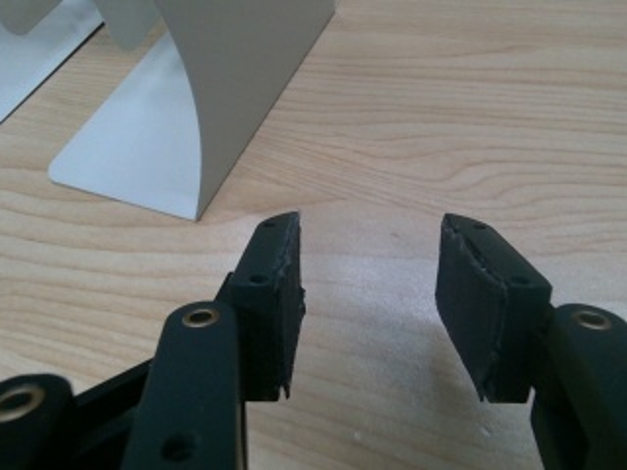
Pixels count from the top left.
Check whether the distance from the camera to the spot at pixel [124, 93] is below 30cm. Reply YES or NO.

YES

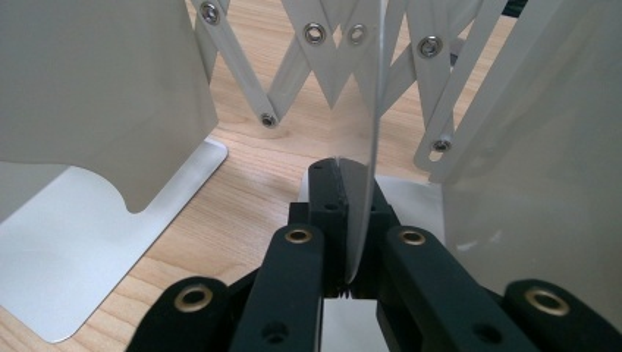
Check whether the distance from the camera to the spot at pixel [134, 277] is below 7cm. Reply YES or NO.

NO

